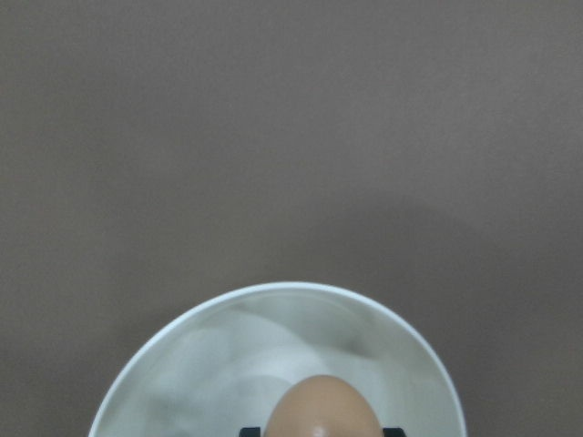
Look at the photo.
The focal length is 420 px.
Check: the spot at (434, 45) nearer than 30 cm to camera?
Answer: yes
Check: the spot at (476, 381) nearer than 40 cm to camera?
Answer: yes
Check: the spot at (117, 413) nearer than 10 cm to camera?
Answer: no
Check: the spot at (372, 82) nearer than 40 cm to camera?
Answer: yes
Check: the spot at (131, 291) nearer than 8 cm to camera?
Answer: no
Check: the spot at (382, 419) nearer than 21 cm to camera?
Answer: yes
